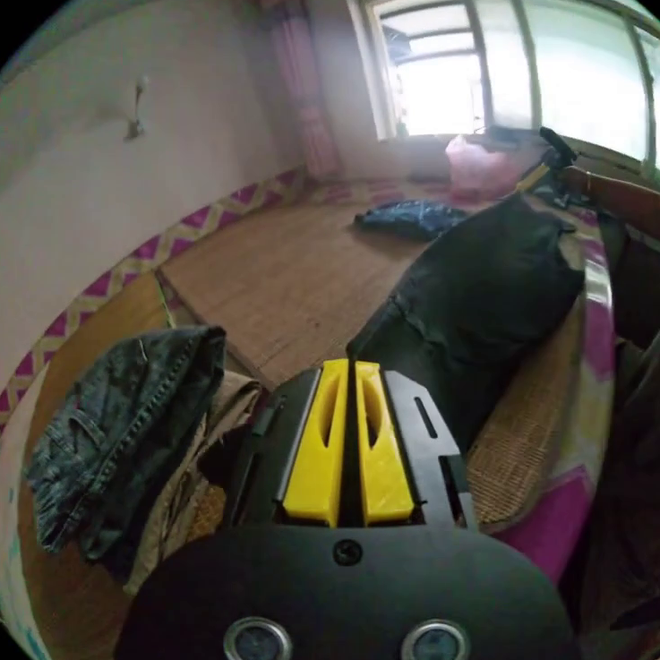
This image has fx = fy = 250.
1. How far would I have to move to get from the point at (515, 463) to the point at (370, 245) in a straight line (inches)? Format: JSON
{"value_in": 32.6}
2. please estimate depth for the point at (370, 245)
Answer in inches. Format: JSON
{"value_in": 35.9}
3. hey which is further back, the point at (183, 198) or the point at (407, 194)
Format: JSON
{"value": "point at (183, 198)"}
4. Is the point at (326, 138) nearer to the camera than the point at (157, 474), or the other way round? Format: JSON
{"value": "point at (157, 474)"}
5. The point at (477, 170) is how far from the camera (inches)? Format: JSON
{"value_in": 44.3}
